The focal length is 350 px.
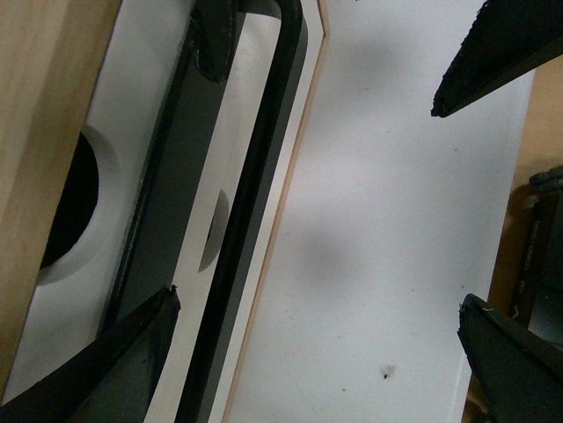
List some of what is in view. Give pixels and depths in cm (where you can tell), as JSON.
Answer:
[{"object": "notch", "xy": [75, 203]}, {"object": "handle", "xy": [255, 203], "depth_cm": 11.2}]

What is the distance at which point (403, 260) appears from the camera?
0.250 m

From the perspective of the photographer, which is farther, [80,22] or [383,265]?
[383,265]

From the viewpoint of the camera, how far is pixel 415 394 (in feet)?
0.782

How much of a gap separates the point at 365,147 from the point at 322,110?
1.81 inches

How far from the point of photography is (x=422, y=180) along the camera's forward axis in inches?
9.93

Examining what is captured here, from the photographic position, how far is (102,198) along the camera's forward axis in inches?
3.95

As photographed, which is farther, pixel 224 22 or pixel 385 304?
pixel 385 304

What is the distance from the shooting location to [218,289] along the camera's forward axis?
110 millimetres

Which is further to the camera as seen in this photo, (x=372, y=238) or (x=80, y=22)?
(x=372, y=238)

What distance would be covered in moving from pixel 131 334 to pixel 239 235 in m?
0.043

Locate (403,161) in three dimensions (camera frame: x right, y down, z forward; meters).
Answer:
(0.089, -0.040, 0.257)

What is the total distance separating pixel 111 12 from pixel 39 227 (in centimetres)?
5.3

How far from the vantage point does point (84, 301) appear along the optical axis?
0.324 ft

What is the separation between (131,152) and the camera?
10.4cm

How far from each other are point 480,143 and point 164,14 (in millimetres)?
226

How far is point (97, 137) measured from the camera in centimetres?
9.3

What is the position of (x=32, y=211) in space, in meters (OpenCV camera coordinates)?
(-0.054, -0.001, 0.076)
